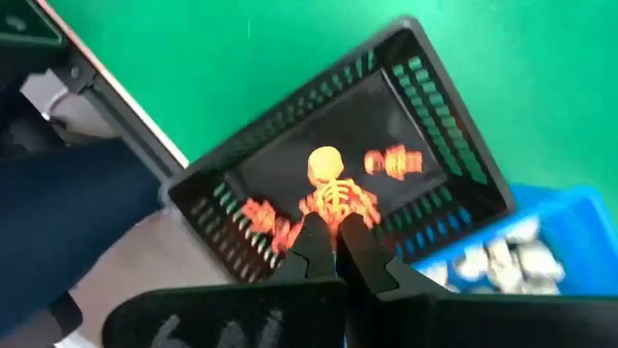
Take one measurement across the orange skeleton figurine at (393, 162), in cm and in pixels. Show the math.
Actual span ≈ 3.5 cm
Edges: (364, 162), (421, 162)
Apparent span = 421 - 364 = 57 px
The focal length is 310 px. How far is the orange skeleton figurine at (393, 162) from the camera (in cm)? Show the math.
Depth = focal length × actual span / apparent span = 310 × 3.5 / 57 = 19.0 cm
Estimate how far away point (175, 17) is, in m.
0.192
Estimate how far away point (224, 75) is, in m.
0.198
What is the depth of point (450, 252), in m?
0.163
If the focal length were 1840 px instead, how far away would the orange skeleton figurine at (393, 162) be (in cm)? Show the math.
Depth = focal length × actual span / apparent span = 1840 × 3.5 / 57 = 113.0 cm
